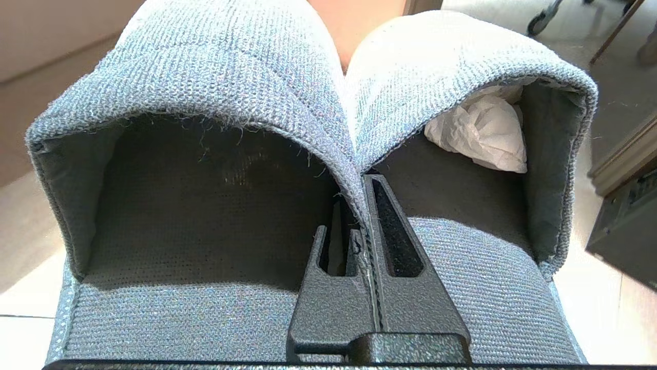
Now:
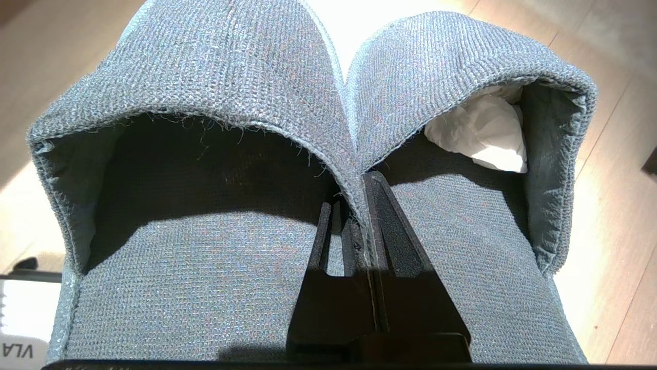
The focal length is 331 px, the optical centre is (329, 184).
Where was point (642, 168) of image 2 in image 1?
[585, 249]
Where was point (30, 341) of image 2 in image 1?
out of view
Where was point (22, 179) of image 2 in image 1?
[50, 265]
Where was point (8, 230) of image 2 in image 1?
[25, 312]
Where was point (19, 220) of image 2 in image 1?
[37, 302]
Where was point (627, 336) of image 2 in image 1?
out of view
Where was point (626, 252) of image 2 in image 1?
[592, 322]
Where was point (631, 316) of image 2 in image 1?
out of view
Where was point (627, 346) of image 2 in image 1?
out of view
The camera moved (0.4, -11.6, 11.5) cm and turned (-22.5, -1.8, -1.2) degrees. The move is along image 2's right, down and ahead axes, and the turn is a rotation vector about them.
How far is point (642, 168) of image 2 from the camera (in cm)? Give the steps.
Match in image 1: (585, 249)
Lens distortion: too large to triangulate
Depth ≈ 72.1 cm
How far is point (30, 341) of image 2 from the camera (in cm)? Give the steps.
Match in image 1: out of view, so can't triangulate
Depth ≈ 34.8 cm
